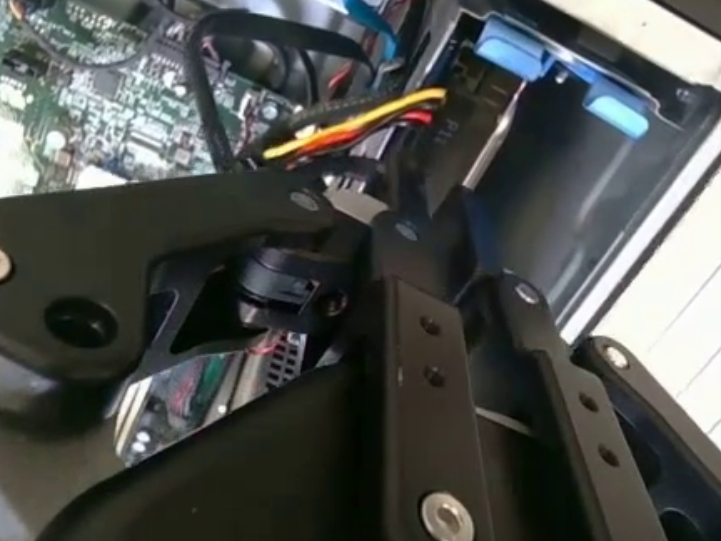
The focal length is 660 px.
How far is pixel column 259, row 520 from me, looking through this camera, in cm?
~6.6 centimetres

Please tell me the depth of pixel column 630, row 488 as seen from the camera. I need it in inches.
~3.1 inches

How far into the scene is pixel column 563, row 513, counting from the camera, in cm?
~7.7 centimetres

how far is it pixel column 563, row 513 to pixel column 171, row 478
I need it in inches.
~1.7 inches

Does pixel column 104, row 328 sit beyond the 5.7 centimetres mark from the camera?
yes

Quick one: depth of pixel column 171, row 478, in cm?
~6.6 centimetres

